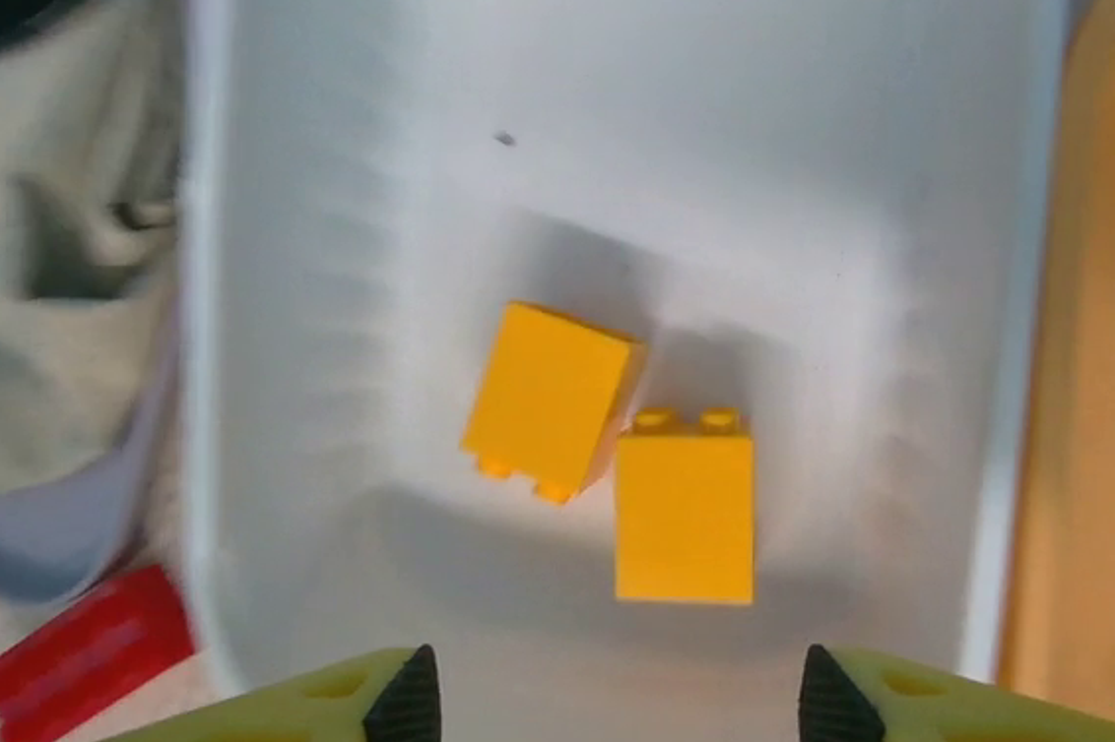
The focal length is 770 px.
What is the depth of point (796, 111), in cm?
19.5
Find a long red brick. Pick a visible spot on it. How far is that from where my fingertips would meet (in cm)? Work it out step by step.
Where the fingertips would meet: at (619, 685), depth ≈ 9.3 cm
Long red brick: at (83, 660), depth ≈ 22.6 cm
Forward = object depth − fingertip depth = 22.6 − 9.3 = 13.3 cm
Right of the fingertips ≈ -15.7 cm
Down from the fingertips ≈ 4.3 cm
Straight-line distance = √(forward² + right² + down²) = √(13.3² + (-15.7)² + 4.3²) = 21.0 cm
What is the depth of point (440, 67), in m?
0.211
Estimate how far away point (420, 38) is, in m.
0.211
